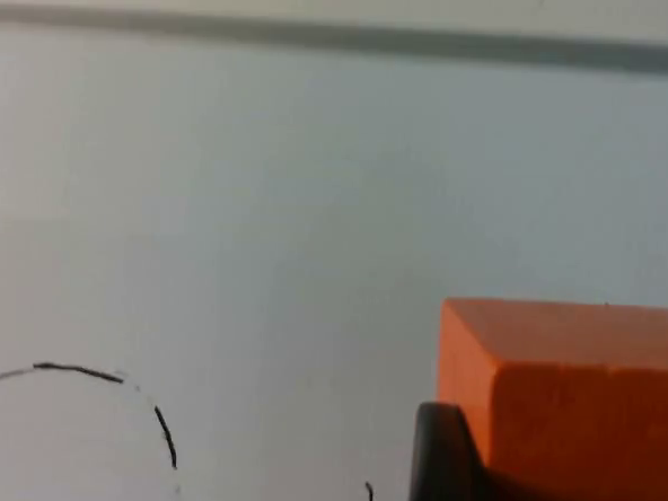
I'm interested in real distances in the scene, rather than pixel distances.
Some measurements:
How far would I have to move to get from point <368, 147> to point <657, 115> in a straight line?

14.5cm

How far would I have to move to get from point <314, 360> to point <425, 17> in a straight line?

19.4cm

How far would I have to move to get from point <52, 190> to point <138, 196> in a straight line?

4.6cm

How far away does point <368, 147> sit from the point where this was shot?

35.9cm

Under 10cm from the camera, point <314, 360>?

nope

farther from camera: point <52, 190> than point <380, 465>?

yep

